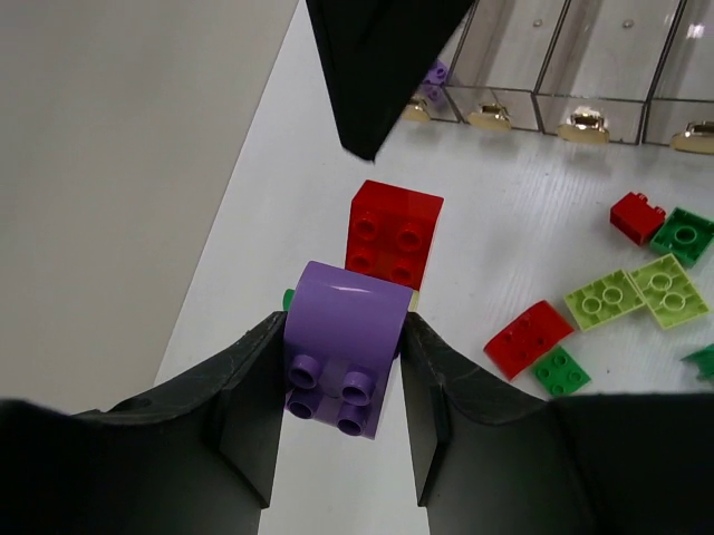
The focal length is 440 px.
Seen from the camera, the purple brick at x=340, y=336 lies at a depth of 11.9cm.
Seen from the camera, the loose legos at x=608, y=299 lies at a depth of 33.0cm.
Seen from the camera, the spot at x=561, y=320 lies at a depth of 32.3cm.
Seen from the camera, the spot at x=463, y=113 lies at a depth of 41.4cm.
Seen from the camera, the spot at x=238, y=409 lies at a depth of 8.8cm.
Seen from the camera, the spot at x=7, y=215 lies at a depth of 38.8cm.
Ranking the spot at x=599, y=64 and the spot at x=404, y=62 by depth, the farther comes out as the spot at x=599, y=64.
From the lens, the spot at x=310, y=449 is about 43.9cm away.
